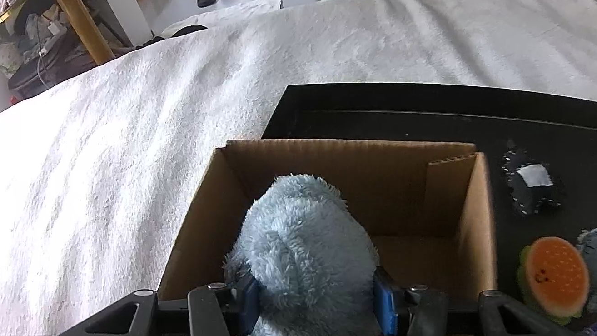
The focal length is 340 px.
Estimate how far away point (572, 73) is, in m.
0.308
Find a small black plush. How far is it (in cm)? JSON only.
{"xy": [533, 186], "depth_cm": 22.4}
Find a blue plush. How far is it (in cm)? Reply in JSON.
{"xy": [314, 262], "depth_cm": 11.4}
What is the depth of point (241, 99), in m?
0.387
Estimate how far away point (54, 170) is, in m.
0.419
